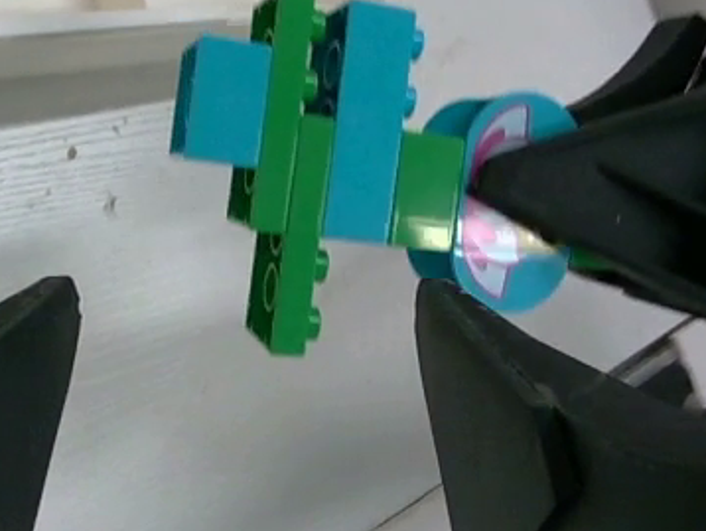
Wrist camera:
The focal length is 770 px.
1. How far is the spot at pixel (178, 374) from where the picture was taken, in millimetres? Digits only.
330
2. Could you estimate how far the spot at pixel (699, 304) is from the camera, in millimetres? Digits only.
227
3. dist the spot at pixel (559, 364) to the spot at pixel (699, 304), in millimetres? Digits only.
143
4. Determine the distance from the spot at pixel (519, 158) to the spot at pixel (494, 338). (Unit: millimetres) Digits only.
111
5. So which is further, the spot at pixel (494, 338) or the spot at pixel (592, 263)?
spot at pixel (592, 263)
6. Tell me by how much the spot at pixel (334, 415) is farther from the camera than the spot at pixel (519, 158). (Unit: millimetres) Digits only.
166
